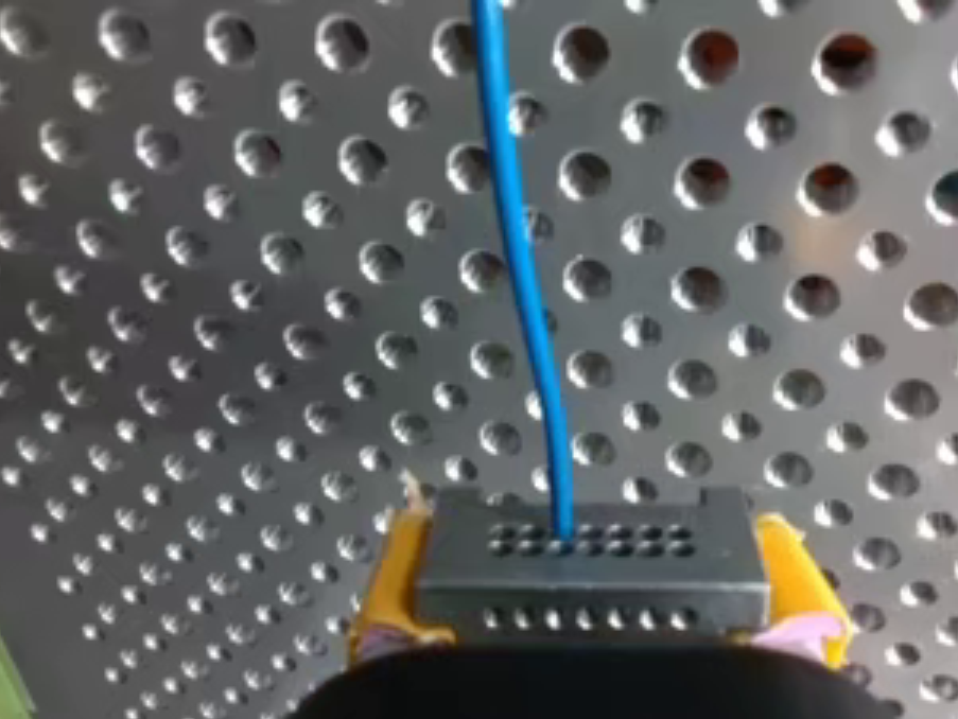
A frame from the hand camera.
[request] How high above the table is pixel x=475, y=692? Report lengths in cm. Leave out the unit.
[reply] 10.5
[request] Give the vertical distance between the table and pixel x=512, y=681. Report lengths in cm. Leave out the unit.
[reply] 10.3
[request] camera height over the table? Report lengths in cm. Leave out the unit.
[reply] 15.1
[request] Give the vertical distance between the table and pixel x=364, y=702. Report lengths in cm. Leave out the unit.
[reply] 10.7
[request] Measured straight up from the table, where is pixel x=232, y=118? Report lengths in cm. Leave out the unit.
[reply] 0.0
